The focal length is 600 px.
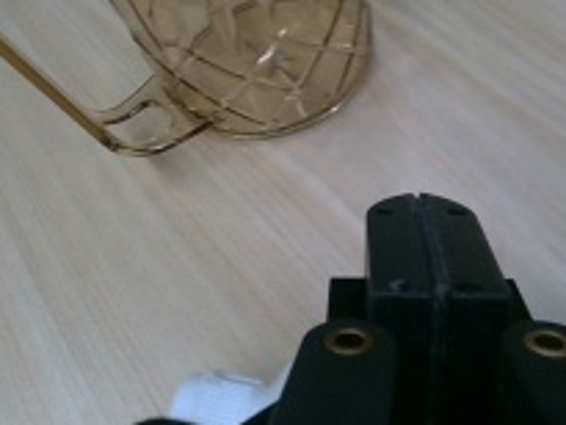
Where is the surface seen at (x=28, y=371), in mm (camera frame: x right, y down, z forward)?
(-67, 43, 171)

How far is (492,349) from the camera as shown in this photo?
7.4 centimetres

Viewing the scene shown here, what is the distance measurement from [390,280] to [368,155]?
10.5 centimetres

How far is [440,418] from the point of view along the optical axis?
0.252 ft

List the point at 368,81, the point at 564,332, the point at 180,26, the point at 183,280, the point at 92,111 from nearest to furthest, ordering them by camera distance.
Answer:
the point at 564,332
the point at 180,26
the point at 183,280
the point at 368,81
the point at 92,111

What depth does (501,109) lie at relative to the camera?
6.94 inches

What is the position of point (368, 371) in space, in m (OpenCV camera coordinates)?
(0.009, 0.017, 0.065)

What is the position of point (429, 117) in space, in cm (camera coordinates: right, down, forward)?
(4.6, -2.9, 18.1)

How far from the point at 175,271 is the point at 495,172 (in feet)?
0.313

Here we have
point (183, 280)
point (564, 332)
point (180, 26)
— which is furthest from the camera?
point (183, 280)

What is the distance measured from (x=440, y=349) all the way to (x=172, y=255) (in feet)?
0.380

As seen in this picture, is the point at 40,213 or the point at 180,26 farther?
the point at 40,213

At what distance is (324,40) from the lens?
6.72 inches

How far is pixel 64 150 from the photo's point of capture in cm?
21.0

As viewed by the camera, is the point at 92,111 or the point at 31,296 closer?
the point at 31,296

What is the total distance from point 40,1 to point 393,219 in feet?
0.723

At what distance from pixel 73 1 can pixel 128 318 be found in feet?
0.483

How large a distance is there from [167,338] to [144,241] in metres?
0.032

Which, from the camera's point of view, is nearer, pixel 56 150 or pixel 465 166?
pixel 465 166

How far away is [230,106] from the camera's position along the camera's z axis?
0.181 m

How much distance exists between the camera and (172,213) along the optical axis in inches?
7.34

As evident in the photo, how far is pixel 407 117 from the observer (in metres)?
0.183

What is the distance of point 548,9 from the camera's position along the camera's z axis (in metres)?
0.192
